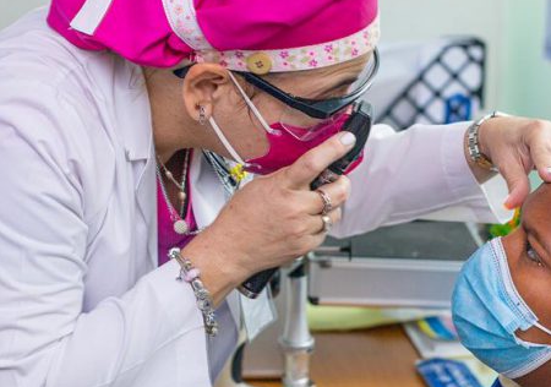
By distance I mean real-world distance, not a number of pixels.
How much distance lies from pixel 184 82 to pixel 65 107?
0.16 metres

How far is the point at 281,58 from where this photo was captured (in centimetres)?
131

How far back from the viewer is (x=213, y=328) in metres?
1.34

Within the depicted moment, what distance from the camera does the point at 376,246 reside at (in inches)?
77.3

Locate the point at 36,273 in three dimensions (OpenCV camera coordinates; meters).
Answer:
(-0.26, 0.09, 1.21)

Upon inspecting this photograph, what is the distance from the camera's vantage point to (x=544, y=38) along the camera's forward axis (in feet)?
8.50

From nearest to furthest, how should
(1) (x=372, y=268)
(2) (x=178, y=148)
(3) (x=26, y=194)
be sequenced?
(3) (x=26, y=194) → (2) (x=178, y=148) → (1) (x=372, y=268)

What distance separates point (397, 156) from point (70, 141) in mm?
604

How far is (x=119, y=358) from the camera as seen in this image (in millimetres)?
1244

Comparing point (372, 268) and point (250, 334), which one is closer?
point (250, 334)

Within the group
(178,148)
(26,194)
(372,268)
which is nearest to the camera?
(26,194)

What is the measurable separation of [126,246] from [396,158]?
19.8 inches

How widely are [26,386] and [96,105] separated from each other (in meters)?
0.35

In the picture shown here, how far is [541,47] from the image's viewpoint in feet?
8.56

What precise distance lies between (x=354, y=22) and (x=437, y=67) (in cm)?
123

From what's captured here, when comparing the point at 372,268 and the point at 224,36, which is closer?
the point at 224,36

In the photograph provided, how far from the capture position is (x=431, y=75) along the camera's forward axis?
8.25 feet

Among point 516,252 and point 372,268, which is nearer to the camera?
point 516,252

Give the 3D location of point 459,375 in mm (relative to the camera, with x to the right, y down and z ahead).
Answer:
(326, 322, 1946)

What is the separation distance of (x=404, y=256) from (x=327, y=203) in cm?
63

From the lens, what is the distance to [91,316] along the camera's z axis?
4.14ft

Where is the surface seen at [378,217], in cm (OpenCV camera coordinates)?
(16, 4, 174)

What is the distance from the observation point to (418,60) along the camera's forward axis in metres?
2.51
